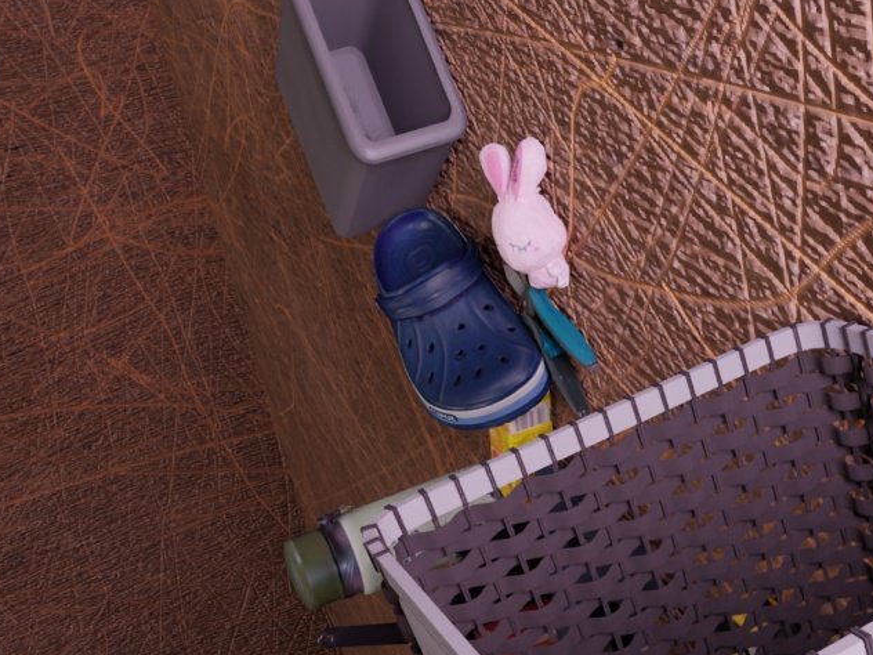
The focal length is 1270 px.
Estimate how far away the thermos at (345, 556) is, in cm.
114.2
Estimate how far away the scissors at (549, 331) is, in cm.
95.3
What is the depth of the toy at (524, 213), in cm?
89.0
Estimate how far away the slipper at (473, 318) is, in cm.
103.7
